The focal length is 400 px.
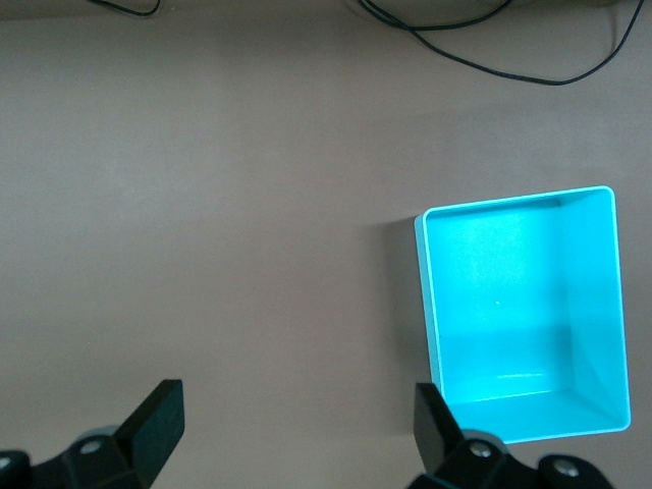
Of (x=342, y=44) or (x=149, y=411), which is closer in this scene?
(x=149, y=411)

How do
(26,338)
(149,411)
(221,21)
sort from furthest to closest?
(26,338)
(221,21)
(149,411)

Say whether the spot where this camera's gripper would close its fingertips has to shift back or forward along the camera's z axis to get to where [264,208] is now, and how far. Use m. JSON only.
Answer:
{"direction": "forward", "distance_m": 0.429}

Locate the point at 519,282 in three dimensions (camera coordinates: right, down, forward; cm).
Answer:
(29.1, 5.6, 59.9)

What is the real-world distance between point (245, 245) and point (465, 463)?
52.6 centimetres

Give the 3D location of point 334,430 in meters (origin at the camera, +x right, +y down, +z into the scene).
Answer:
(0.010, 0.290, 0.618)

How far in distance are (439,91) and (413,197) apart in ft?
0.524

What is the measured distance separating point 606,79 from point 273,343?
0.634m

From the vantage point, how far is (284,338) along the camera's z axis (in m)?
0.607

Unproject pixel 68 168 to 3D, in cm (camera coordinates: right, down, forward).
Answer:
(-39.2, -11.7, 59.0)

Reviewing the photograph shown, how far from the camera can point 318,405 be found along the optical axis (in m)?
0.615

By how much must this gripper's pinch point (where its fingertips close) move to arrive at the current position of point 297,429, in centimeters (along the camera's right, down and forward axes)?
(-3.7, 22.9, 45.5)

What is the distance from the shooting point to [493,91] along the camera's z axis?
57.7 centimetres

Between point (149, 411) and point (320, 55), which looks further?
point (320, 55)

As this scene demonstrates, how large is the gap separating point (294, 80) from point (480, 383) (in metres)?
0.540

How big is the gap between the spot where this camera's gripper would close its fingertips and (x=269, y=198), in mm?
454

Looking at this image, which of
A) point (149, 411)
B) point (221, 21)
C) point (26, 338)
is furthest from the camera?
point (26, 338)

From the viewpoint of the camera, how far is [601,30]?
0.569 m

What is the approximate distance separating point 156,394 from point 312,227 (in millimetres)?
467

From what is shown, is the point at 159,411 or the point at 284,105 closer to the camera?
the point at 159,411

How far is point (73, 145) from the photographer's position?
58.7 centimetres

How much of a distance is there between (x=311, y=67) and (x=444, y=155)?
0.772 feet

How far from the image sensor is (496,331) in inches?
23.80

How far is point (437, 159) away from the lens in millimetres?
585

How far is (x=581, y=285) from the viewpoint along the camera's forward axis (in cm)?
56.9

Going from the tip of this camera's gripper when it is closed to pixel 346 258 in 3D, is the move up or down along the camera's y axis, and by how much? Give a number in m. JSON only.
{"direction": "up", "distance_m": 0.041}

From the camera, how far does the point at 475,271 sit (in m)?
0.598
